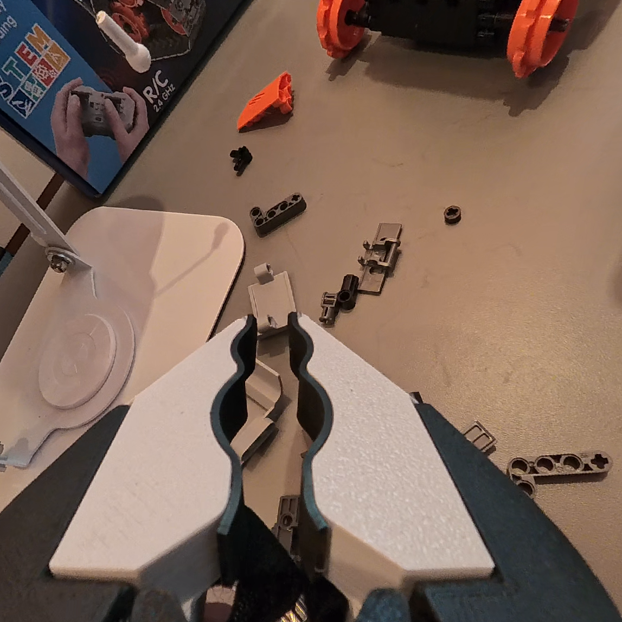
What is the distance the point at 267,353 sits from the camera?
22.6 cm

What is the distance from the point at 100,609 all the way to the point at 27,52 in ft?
1.06

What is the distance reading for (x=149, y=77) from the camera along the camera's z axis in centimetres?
32.8

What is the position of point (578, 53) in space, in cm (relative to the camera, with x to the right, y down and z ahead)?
(12.5, -11.9, 23.8)

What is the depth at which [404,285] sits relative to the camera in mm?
216

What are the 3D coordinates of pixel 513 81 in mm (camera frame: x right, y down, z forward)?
(99, -111, 245)

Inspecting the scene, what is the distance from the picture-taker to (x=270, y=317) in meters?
0.21

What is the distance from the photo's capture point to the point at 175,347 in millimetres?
245

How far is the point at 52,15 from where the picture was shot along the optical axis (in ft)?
0.90

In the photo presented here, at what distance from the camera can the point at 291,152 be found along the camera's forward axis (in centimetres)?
28.3

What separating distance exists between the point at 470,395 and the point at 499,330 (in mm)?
31

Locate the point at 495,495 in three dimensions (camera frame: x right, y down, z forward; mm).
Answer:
(31, 32, 74)

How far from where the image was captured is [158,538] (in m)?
0.06

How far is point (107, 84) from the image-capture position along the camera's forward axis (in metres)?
0.31
